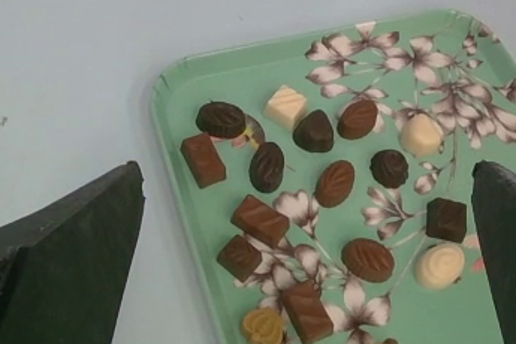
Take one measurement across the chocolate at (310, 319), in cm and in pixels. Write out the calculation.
True span ≈ 3.5 cm
Opposite edges: (294, 286), (320, 338)
Span in pixels = √((320 − 294)² + (338 − 286)²) = 58 px
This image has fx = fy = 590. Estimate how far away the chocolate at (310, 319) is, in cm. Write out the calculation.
Depth = focal length × true span / span in pixels = 590 × 3.5 / 58 = 35.6 cm
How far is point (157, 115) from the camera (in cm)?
41.2
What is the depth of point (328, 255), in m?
0.391
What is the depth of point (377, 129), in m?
0.456
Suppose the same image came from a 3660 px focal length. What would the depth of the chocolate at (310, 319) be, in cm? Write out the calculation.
Depth = focal length × true span / span in pixels = 3660 × 3.5 / 58 = 220.9 cm
